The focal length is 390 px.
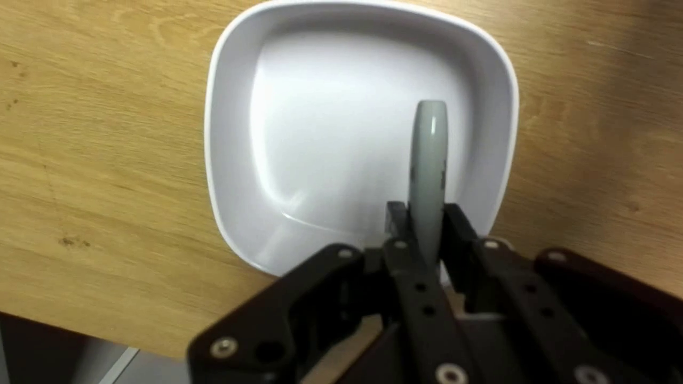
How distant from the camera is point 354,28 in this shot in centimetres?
25.7

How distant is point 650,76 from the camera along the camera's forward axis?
9.73 inches

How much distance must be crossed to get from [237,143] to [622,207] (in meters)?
0.278

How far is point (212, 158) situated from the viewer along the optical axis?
0.236 m

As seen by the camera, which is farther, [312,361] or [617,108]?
[617,108]

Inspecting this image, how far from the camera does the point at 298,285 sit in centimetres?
10.5

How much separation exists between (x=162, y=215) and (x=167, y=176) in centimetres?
3.7

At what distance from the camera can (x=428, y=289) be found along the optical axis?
0.097 metres

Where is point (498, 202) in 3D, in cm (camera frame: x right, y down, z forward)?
(9.4, 0.5, 24.0)

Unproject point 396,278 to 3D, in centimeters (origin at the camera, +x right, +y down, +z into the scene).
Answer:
(1.4, 2.2, 10.2)

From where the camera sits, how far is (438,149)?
15.0 centimetres

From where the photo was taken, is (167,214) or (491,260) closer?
(491,260)

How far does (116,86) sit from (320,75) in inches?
6.14

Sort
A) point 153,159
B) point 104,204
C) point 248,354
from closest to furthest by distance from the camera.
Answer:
point 248,354, point 153,159, point 104,204

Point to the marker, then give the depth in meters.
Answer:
(428, 149), 0.150 meters

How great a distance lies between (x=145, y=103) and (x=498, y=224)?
282mm

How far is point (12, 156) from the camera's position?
32.8 centimetres

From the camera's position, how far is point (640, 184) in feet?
0.895
